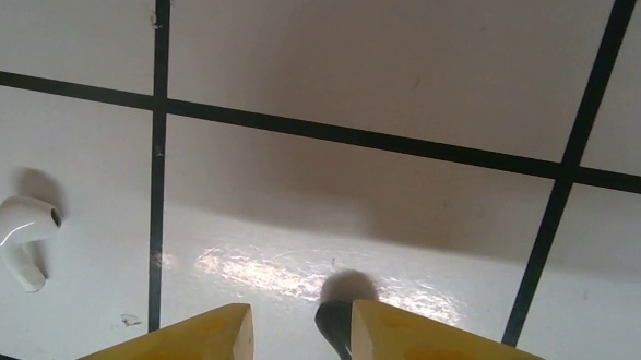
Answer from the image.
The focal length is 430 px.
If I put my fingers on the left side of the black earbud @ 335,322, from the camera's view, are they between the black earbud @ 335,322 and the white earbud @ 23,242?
Yes
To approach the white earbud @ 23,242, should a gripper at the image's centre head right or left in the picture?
Left
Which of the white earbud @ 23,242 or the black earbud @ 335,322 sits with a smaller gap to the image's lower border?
The black earbud
